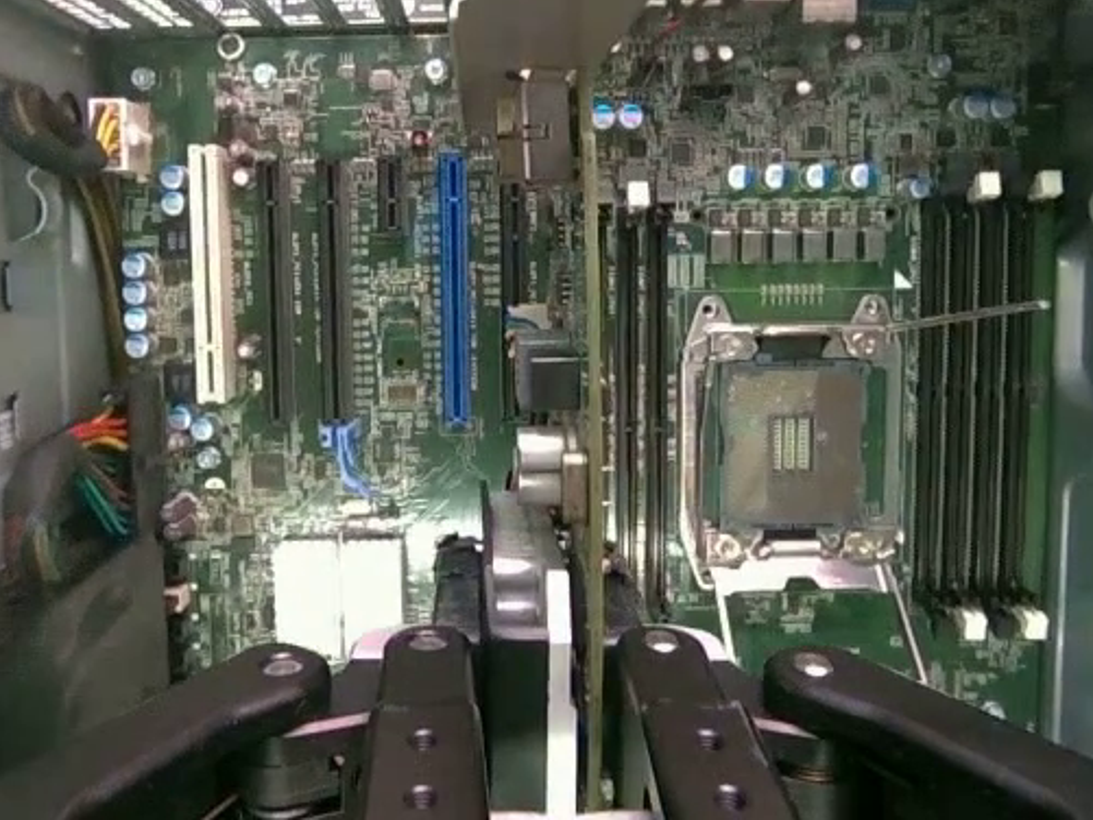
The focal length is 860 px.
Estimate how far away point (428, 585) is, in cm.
30.3
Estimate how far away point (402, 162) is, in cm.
28.7
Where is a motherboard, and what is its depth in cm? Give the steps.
Location: (830, 188)
Opposite edges: (127, 313), (1047, 342)
Size in pixels = √((1047 − 127)² + (342 − 313)²) = 920 px
Physical size ≈ 31.6 cm
Depth = focal length × physical size ÷ size in pixels = 860 × 31.6 ÷ 920 = 29.5 cm
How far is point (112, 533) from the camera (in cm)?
27.6
